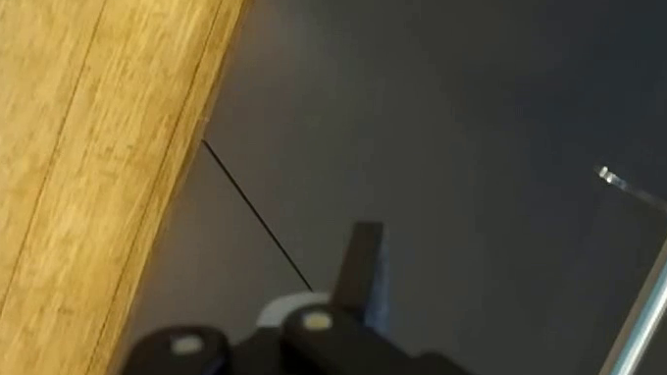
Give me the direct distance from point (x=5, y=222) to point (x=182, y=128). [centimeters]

25.4

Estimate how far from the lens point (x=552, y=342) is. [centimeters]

38.4

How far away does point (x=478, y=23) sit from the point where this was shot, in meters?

0.510

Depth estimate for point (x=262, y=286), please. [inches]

28.3

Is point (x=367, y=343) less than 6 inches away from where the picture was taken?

Yes.

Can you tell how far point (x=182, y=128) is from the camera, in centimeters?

106.2

